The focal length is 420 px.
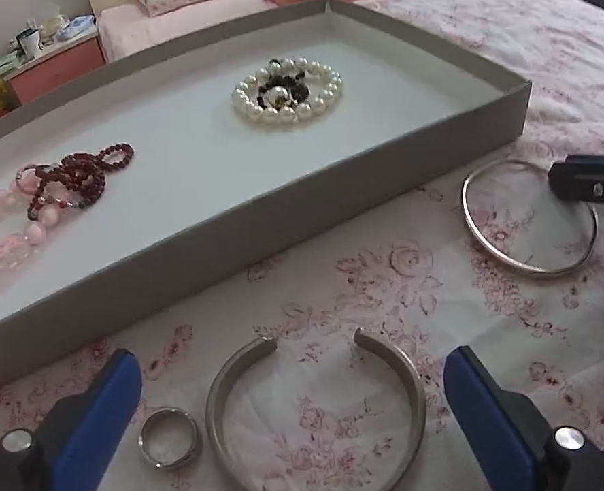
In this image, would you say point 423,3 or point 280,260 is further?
point 423,3

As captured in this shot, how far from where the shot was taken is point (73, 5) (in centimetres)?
160.1

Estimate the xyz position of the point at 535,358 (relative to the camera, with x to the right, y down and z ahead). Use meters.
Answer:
(0.082, 0.040, 0.127)

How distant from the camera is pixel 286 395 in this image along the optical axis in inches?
5.16

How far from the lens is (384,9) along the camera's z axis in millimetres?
375

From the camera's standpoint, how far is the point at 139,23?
4.622ft

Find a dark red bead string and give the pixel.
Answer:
[78,178]

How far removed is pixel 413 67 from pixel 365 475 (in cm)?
24.9

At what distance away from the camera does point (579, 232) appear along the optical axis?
160 mm

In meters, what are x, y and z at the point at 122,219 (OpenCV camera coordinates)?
(-0.089, -0.013, 0.195)

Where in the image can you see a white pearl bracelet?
[289, 93]

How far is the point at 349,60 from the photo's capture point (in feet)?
0.93

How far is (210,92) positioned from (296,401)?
0.722 feet

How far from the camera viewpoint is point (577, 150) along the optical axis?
0.646ft

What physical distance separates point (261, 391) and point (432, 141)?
12.1 cm

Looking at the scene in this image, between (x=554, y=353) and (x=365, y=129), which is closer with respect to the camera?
(x=554, y=353)

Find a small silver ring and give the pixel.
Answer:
(170,438)

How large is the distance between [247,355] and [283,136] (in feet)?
0.43

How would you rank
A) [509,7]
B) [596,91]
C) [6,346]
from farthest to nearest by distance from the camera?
[509,7], [596,91], [6,346]

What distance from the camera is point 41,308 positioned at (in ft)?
0.40
